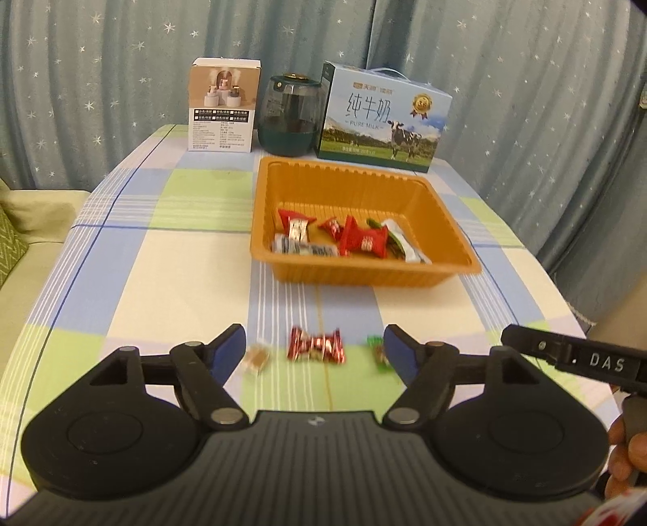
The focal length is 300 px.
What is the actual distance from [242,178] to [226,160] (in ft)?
0.270

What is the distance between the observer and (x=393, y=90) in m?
0.538

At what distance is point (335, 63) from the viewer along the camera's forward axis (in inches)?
21.99

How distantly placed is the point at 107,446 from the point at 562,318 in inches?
22.66

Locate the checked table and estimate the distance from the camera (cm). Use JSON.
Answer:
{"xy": [170, 259], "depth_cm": 33.7}

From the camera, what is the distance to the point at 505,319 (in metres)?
0.361

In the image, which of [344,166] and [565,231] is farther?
[565,231]

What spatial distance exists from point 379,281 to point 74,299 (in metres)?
0.364

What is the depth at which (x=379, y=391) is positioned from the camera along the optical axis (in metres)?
0.262

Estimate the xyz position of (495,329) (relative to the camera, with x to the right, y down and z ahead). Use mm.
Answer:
(241, 99, 342)

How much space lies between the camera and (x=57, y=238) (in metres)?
0.710

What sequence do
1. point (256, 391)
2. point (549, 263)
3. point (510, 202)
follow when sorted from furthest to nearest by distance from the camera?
point (549, 263) → point (510, 202) → point (256, 391)

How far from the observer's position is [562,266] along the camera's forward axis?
114.2cm

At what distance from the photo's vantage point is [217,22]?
556mm

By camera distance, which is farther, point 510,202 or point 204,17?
point 510,202

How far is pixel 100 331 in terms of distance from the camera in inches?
9.59

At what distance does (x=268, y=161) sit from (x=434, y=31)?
2.097 feet

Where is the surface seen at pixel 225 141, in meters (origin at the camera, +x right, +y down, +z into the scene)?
(-0.182, -0.231, 0.563)
